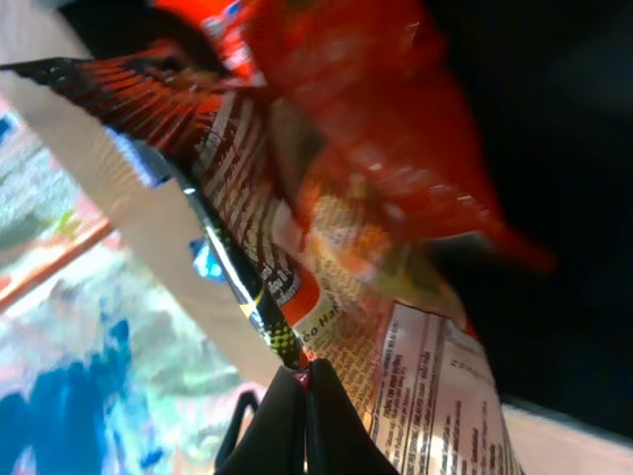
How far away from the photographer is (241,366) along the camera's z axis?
34.39 inches

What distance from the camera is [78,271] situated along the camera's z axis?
101.6 centimetres

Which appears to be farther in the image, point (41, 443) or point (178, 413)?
point (178, 413)

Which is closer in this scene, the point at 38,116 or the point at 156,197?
the point at 156,197

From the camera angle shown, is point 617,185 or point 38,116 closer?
point 617,185

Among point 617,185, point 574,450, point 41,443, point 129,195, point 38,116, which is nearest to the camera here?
point 617,185

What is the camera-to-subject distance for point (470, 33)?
0.142 meters

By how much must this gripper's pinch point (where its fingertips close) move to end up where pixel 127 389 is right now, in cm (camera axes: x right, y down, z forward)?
(-47.8, 35.4, 97.2)

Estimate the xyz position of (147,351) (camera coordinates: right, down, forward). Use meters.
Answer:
(-0.445, 0.299, 1.102)

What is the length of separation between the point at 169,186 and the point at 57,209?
2.394 feet

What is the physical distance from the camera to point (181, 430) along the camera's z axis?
1.142m

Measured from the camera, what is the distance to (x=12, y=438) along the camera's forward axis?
91.7cm

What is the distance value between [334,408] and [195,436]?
1.256 metres

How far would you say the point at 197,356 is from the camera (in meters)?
1.180

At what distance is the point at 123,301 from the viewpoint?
1.073 meters

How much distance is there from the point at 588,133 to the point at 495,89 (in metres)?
0.033

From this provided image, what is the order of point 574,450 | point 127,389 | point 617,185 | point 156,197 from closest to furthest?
point 617,185, point 574,450, point 156,197, point 127,389

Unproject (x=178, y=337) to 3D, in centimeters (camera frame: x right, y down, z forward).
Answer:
(-37.7, 27.2, 115.3)

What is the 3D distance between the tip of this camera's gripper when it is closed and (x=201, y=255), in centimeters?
32.3

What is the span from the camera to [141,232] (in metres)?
0.667

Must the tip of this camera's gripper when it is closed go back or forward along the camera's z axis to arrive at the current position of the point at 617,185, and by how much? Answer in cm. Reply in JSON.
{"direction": "forward", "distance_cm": 4.9}

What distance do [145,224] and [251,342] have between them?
0.240m

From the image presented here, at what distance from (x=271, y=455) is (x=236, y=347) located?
74.6 centimetres

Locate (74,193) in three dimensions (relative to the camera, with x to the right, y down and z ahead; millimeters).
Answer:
(-589, -107, 1013)

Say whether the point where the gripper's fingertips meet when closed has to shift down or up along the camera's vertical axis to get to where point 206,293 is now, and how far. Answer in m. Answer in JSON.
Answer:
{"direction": "down", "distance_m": 0.051}

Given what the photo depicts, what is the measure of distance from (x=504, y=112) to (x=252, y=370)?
751 mm

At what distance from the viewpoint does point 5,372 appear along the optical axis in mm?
918
